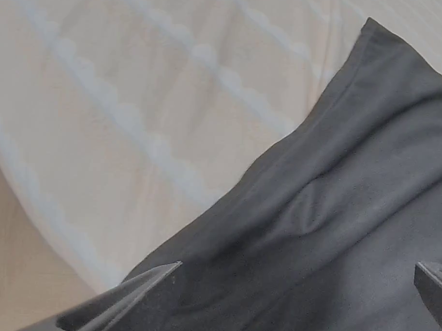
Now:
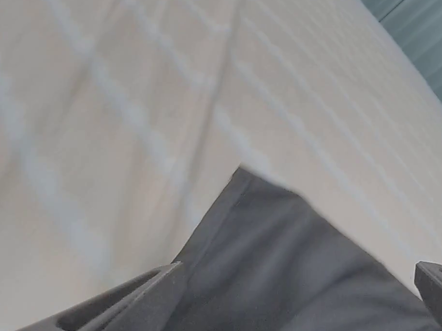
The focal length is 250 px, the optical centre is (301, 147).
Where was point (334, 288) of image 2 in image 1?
[438, 103]
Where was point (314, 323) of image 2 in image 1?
[431, 119]
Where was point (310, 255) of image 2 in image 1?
[419, 79]
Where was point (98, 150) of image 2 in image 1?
[285, 7]
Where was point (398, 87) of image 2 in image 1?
out of view
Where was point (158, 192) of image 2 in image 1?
[327, 29]
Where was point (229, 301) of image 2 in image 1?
[382, 88]
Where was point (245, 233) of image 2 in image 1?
[380, 56]
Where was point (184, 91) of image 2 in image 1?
out of view
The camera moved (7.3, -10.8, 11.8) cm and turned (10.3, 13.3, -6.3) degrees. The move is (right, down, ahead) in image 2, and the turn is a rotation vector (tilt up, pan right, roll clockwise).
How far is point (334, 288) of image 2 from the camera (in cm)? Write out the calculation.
In image 1: (438, 103)
Lens distortion: too large to triangulate
Depth by eye ≈ 20.2 cm
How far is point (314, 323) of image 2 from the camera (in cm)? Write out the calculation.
In image 1: (431, 119)
Lens distortion: too large to triangulate
Depth by eye ≈ 17.3 cm
